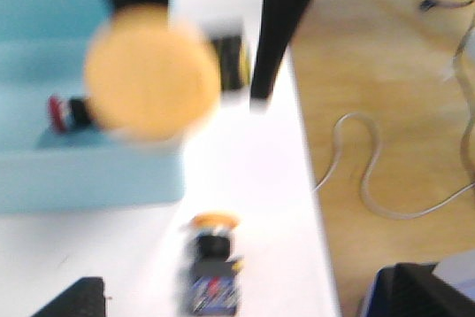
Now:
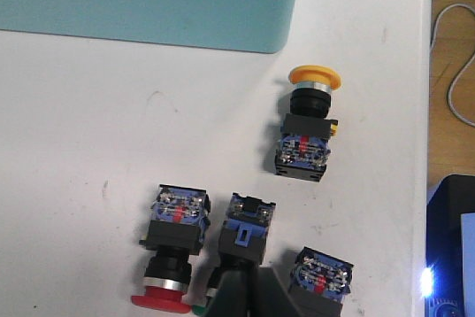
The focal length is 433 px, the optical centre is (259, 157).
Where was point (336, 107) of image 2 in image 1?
[240, 242]
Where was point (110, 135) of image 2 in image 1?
[18, 313]
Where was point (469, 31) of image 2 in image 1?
[367, 134]
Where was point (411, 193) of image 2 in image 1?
[322, 312]
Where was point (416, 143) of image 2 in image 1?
[317, 262]
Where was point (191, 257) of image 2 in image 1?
out of view
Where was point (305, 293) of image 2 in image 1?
out of view
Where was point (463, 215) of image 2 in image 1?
hidden
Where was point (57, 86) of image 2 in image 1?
out of view
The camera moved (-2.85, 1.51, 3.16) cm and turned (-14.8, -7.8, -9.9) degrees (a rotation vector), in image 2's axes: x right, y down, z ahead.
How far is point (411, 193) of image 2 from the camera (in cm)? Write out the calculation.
Same point in image 1: (322, 312)
Lens distortion: small
Without the rotation = (322, 312) rotated by (14.8, 7.8, 9.9) degrees = (361, 210)
Parallax in x = 361 - 411 = -50 px
Pixels from centre = 361 - 259 = 102 px
Depth = (focal length * move right - pixels from centre * move ahead) / parallax = (433 * (-2.85) - 102 * 3.16) / (-50) = (-1234.05 - 322.32) / (-50) = -1556.37 / (-50) = 31.1 cm
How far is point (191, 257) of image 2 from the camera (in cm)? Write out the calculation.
Same point in image 1: out of view, so can't triangulate
Estimated depth ≈ 30.0 cm
